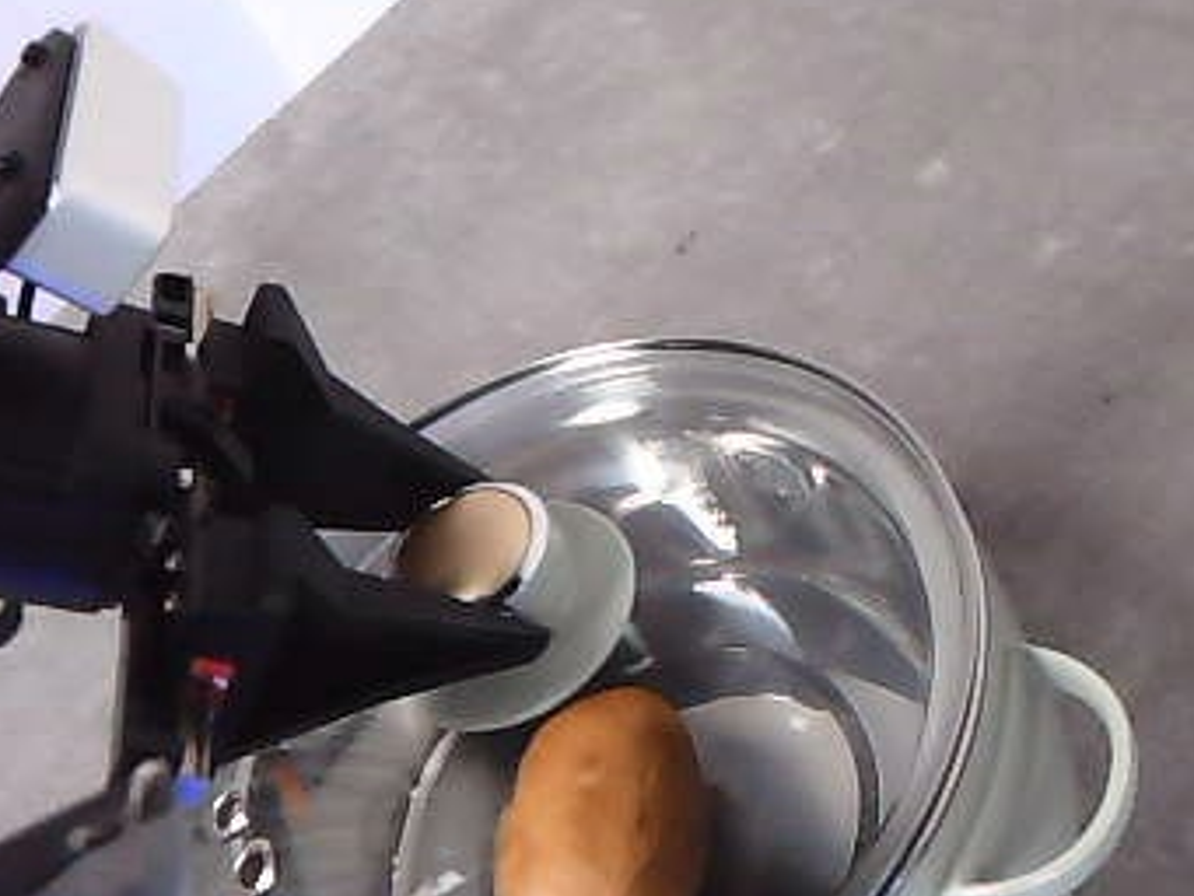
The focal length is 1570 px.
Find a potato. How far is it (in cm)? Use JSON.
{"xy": [604, 827], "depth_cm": 43.5}
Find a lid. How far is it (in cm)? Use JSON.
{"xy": [807, 579], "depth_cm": 50.6}
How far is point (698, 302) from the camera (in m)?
0.710
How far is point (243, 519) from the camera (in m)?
0.349
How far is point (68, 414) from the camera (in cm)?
32.4
